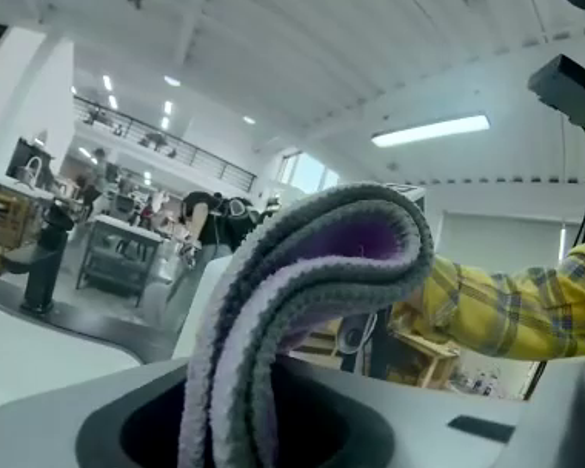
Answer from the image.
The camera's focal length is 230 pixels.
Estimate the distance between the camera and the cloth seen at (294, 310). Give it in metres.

0.08 m

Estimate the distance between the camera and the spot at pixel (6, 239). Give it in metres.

1.11 m

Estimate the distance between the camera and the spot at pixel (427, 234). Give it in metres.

0.09 m

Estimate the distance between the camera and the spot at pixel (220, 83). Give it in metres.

2.56 m

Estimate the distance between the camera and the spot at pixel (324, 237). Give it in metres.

0.08 m

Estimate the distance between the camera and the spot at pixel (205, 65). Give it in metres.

2.37 m

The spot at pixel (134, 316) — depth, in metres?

1.77 m

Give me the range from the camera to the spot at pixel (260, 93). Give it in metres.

2.78 m

